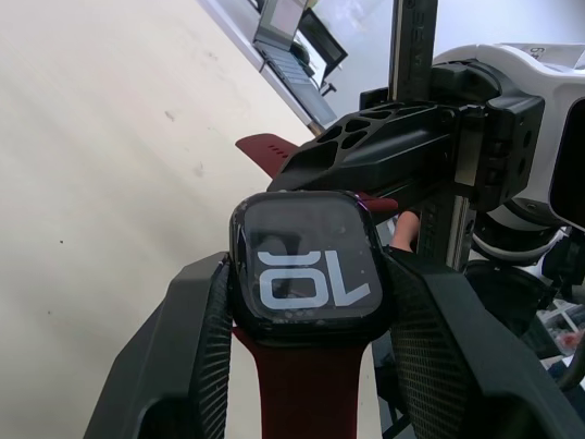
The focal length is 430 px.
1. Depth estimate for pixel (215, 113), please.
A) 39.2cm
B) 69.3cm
A
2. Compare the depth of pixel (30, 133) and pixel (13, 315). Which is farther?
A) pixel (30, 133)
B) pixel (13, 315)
A
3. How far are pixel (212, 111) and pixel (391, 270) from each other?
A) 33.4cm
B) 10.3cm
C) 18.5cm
A
